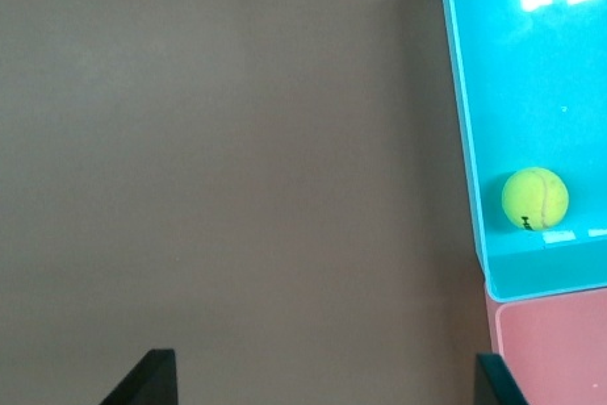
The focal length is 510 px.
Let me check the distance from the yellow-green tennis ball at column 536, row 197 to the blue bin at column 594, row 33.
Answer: about 7 inches
